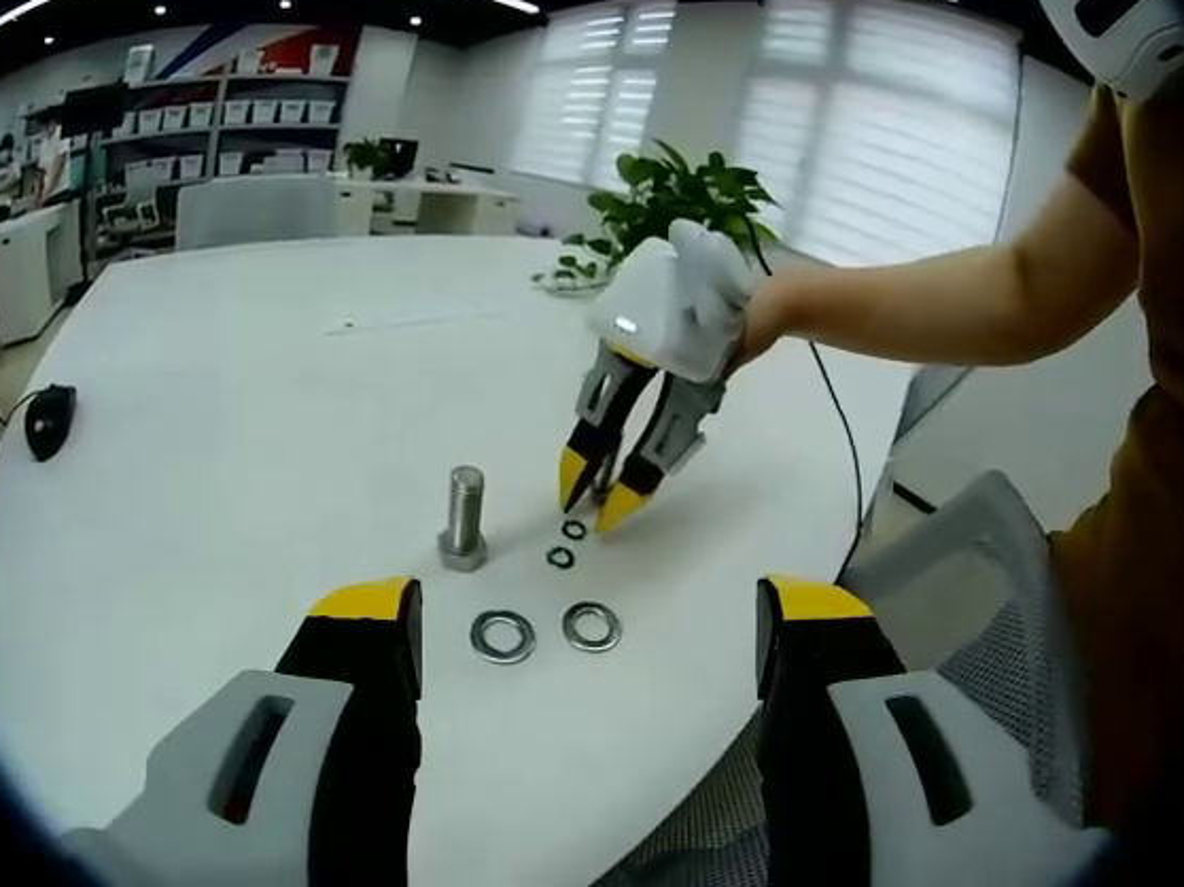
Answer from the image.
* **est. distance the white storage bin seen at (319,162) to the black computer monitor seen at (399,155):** 1.485 m.
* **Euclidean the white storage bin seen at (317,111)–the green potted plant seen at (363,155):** 1.576 m.
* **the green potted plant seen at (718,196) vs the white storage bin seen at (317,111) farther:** The white storage bin.
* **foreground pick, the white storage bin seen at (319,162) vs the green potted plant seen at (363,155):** The green potted plant.
